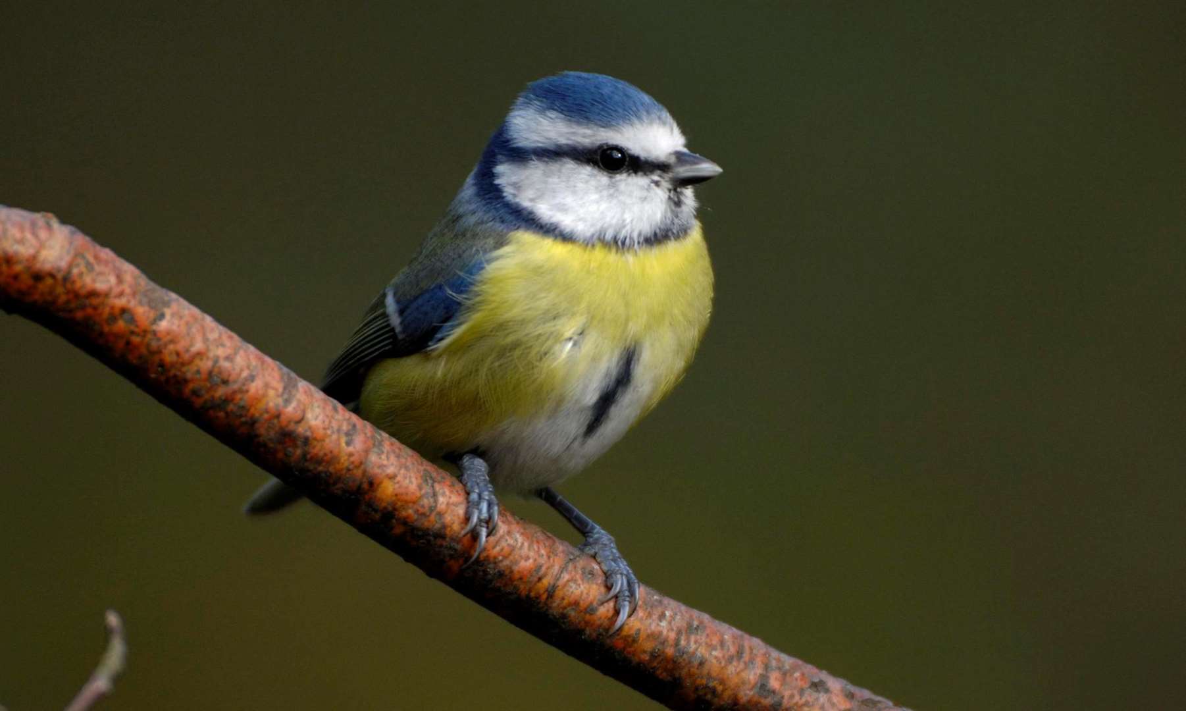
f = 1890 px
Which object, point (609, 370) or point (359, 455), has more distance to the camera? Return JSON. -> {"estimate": "point (609, 370)"}
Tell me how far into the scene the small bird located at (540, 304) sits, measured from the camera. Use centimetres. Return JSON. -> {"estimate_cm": 27.0}
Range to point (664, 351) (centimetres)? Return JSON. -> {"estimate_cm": 27.9}
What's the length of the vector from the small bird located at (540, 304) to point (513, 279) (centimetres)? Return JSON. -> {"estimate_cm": 0.6}
